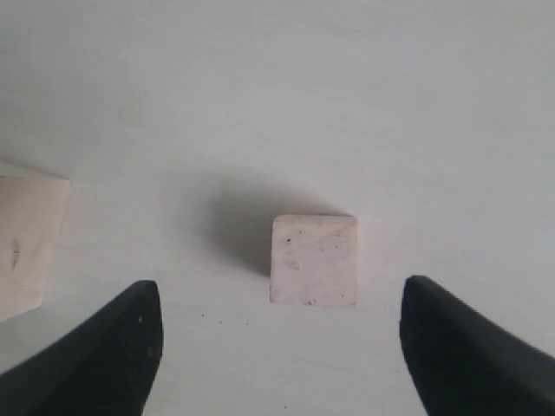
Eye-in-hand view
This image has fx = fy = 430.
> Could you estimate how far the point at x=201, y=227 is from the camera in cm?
approximately 24.5 cm
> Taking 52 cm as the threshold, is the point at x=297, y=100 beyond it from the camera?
no
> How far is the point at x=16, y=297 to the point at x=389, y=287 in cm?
approximately 20.3 cm
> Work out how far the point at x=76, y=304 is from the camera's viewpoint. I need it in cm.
approximately 25.8 cm
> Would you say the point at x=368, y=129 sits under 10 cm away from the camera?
no
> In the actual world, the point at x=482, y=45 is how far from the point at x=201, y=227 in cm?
approximately 17.9 cm
